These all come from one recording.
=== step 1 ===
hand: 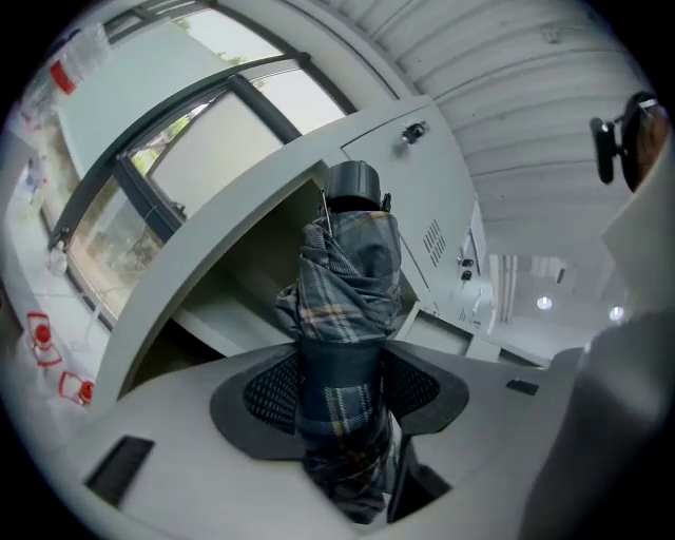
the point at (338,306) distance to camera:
7.3 cm.
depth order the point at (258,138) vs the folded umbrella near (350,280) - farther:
The point at (258,138).
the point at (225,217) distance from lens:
10.6 cm.
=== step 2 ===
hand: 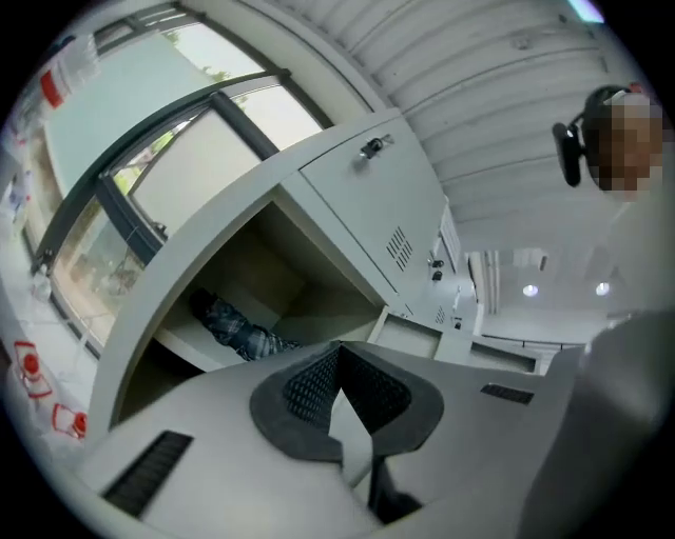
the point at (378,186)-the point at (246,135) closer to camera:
The point at (378,186).
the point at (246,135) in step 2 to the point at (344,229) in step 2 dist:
110.0 cm.
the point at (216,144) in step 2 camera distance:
69.2 cm.
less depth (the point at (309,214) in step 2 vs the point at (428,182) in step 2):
The point at (309,214) in step 2.
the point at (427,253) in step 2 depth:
36.2 cm.
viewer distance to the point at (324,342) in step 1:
7.0 cm.
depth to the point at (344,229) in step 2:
21.2 cm.
